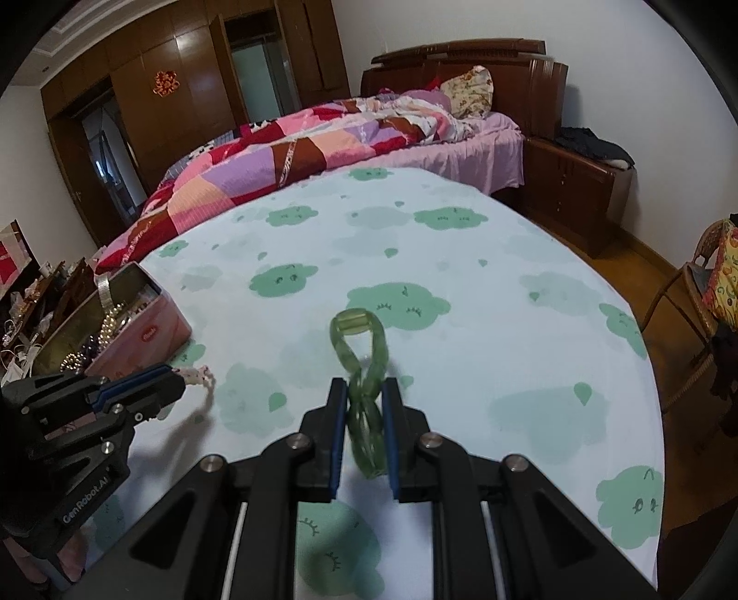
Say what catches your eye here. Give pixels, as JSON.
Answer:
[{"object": "translucent green bracelet", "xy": [362, 356]}]

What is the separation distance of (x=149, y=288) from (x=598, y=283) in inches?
18.06

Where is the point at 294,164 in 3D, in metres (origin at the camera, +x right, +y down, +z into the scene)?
(-0.222, -0.511, 0.848)

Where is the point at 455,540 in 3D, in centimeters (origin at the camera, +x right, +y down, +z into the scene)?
(2.0, 4.7, 4.2)

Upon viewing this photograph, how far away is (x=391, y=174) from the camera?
0.35 m

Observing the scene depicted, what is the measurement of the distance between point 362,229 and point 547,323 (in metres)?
0.19

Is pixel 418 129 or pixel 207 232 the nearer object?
pixel 207 232

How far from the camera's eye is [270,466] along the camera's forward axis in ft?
0.22

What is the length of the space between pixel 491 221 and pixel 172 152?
342.6 cm

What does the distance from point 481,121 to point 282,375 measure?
1.55 metres

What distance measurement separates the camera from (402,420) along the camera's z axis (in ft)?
0.29

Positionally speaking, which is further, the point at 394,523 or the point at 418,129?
the point at 418,129

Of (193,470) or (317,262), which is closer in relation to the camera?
(193,470)

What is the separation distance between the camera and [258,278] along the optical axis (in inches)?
9.89

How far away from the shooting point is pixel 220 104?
218.3 cm

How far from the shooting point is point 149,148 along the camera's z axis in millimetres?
2041

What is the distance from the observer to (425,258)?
0.22 meters

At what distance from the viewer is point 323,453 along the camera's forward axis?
0.250 feet
